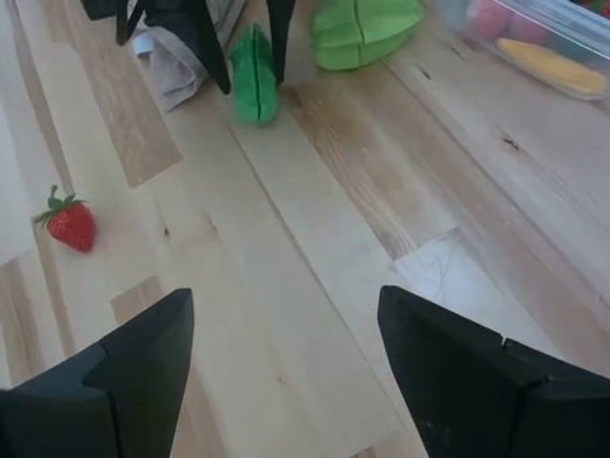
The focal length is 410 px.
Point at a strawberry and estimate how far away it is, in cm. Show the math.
Position in the image: (66, 220)
Edge pixels: (49, 208), (94, 232)
Apparent size = √((94 − 49)² + (232 − 208)²) = 51 px
Physical size ≈ 3.5 cm
Depth = focal length × physical size / apparent size = 410 × 3.5 / 51 = 28.1 cm
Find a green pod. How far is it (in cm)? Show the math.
Position in the image: (250, 56)
Edge pixels: (234, 75), (272, 72)
Apparent size = √((272 − 234)² + (75 − 72)²) = 38 px
Physical size ≈ 2.8 cm
Depth = focal length × physical size / apparent size = 410 × 2.8 / 38 = 30.2 cm
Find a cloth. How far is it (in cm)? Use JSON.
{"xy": [177, 69], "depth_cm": 33.4}
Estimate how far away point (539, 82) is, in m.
0.266
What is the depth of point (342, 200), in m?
0.272
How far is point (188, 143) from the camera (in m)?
0.322
